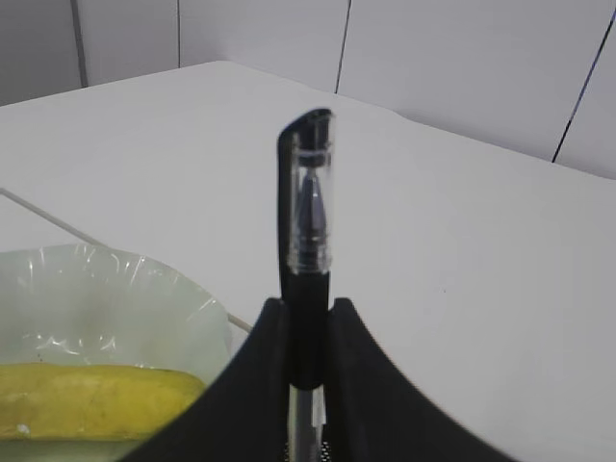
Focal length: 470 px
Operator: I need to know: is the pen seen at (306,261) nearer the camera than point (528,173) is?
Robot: yep
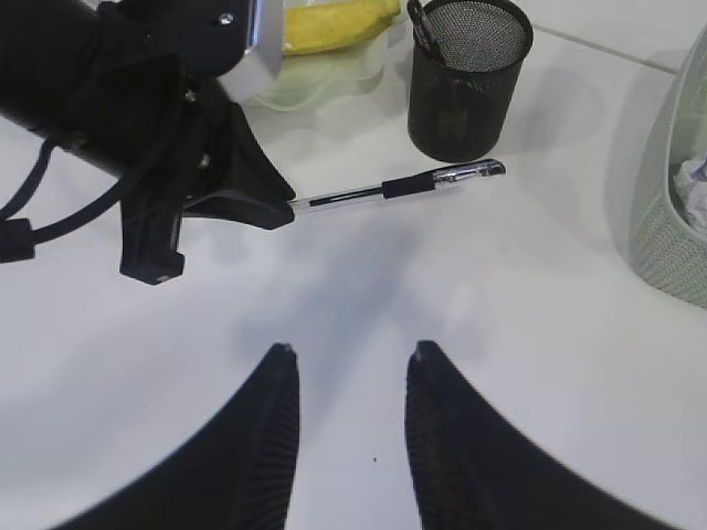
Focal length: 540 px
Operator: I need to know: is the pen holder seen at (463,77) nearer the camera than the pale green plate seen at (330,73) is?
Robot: yep
